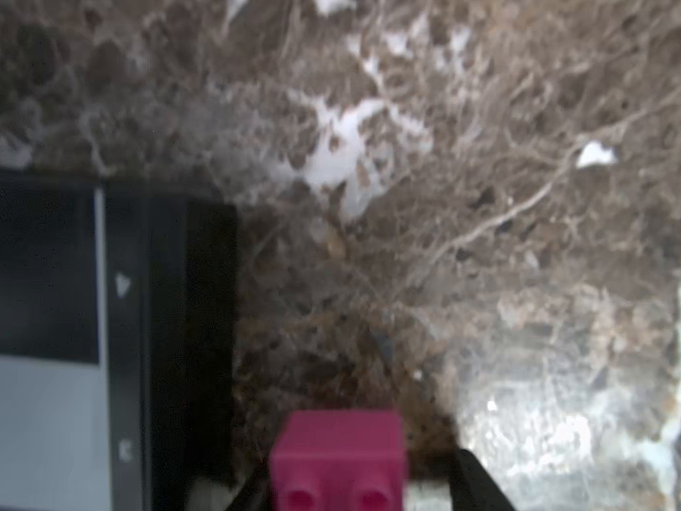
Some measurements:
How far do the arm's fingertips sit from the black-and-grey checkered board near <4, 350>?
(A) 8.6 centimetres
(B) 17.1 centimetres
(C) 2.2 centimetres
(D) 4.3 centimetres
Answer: (A)
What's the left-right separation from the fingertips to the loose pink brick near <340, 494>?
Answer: Left: 0.5 centimetres
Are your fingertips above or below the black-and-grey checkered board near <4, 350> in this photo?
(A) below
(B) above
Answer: (A)
